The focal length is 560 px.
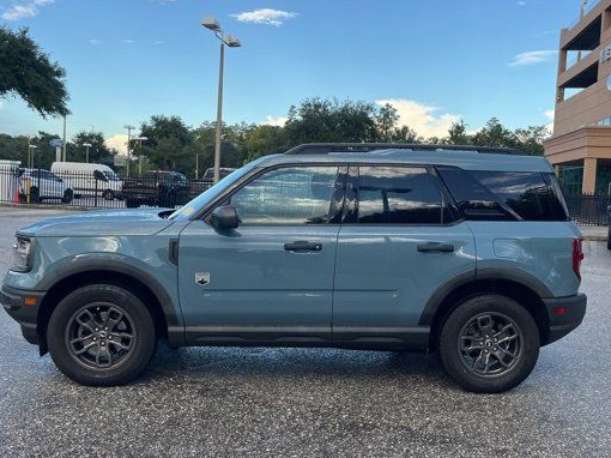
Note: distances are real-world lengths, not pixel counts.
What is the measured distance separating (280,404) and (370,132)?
51.3 m

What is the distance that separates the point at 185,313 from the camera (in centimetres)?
422

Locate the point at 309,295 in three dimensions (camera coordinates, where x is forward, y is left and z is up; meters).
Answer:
(4.21, -0.03, -0.49)

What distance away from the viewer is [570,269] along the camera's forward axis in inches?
170

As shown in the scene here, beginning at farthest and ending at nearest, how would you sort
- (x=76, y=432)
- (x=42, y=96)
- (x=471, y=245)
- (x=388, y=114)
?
(x=388, y=114), (x=42, y=96), (x=471, y=245), (x=76, y=432)

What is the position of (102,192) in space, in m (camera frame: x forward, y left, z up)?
(32.95, 11.88, 2.15)

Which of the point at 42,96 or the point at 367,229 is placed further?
the point at 42,96

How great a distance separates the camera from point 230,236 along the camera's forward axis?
13.7ft

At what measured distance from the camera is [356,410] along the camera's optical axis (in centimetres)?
403

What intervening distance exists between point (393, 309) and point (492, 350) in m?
0.85

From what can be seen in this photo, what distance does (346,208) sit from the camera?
4.32 metres

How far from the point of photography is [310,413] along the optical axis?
3.97 meters

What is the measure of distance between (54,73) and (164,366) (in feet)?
111

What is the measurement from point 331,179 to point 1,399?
287 cm

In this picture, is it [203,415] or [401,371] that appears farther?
[401,371]

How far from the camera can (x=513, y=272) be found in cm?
425

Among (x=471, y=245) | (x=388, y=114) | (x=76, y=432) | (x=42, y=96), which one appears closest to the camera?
(x=76, y=432)

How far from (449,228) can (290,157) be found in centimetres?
135

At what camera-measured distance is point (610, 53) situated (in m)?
38.2

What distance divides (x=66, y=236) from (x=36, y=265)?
0.31 metres

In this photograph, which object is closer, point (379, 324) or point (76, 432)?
point (76, 432)

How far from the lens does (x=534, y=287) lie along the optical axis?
428 cm

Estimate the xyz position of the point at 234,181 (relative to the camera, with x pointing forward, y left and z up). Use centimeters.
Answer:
(437, 55, 37)
